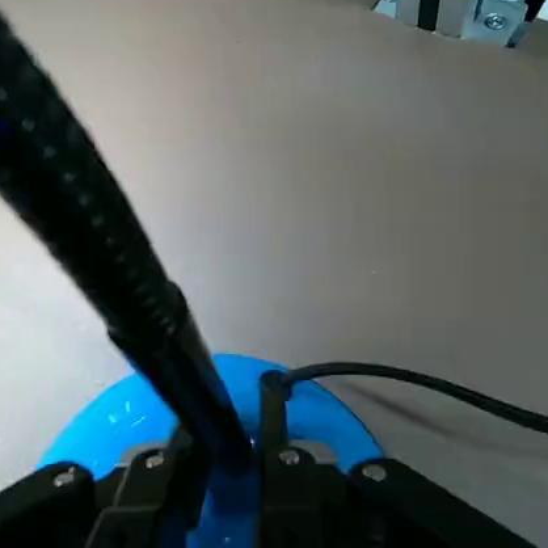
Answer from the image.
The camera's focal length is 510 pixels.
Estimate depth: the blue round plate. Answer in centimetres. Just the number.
17.9
